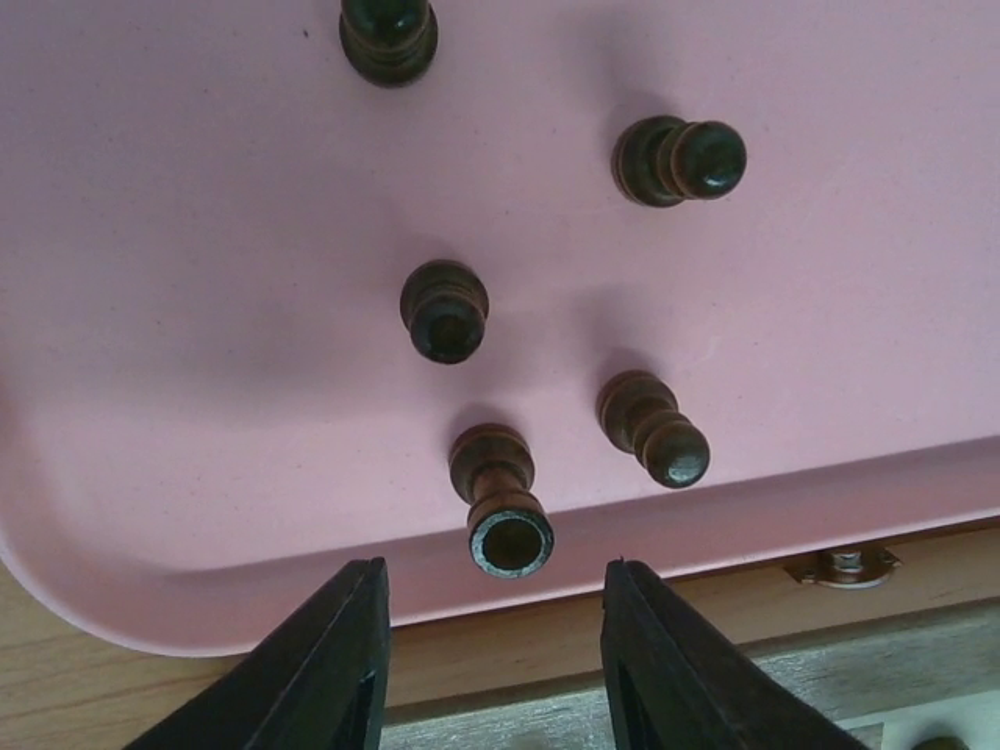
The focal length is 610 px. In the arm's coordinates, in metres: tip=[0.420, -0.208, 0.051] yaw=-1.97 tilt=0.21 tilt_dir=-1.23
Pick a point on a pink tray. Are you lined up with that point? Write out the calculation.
Pink tray: at (227, 425)
Where the gripper would land: (494, 582)
Error right in the image: about -0.047 m
Error up in the image: about 0.018 m
Image right, in the arm's axes = (cos(yaw), sin(yaw)) = (cos(-1.97), sin(-1.97)) = (-0.389, -0.921)
Image up, in the arm's axes = (-sin(yaw), cos(yaw)) = (0.921, -0.389)
Move = error right * image right + error up * image up = -0.047 * (-0.389, -0.921) + 0.018 * (0.921, -0.389) = (0.035, 0.036) m
Goal = tip + move = (0.420, -0.208) + (0.035, 0.036) = (0.455, -0.172) m
Length of the move = sqrt(0.035^2 + 0.036^2) = 0.050 m
Lined up (within 0.02 m)? 0.050 >= 0.02, so no
